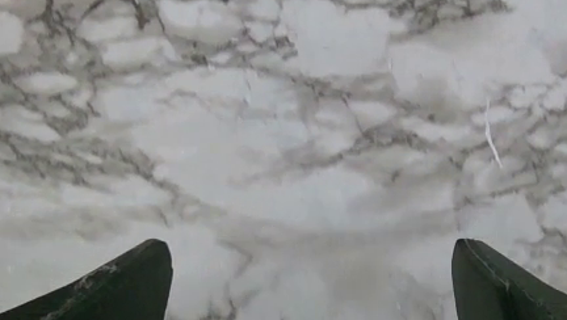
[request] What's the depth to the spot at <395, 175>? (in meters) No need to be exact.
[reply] Depth: 0.29 meters.
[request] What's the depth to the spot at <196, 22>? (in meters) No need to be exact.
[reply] Depth: 0.28 meters.
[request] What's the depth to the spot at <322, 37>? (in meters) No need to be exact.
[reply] Depth: 0.29 meters.
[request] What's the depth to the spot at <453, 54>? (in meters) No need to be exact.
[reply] Depth: 0.30 meters.
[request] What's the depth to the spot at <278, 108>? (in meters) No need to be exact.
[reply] Depth: 0.28 meters.
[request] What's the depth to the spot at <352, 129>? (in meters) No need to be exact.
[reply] Depth: 0.29 meters.
